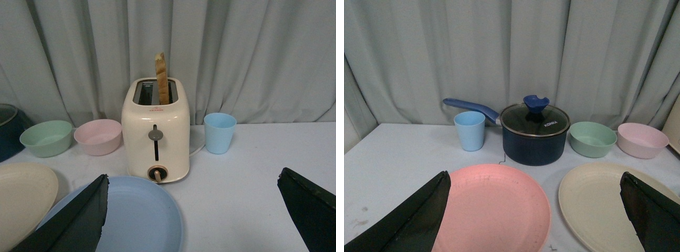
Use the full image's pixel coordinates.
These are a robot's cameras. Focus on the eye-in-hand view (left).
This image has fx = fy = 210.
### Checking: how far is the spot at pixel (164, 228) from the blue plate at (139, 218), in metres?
About 0.049 metres.

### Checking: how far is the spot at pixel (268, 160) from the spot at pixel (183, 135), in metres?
About 0.255 metres.

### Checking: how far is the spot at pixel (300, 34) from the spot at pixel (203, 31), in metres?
About 0.232 metres.

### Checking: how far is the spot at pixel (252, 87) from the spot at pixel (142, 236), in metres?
About 0.452 metres.

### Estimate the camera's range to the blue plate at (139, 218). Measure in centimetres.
About 36.6 centimetres.

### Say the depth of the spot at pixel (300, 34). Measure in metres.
About 0.483 metres.

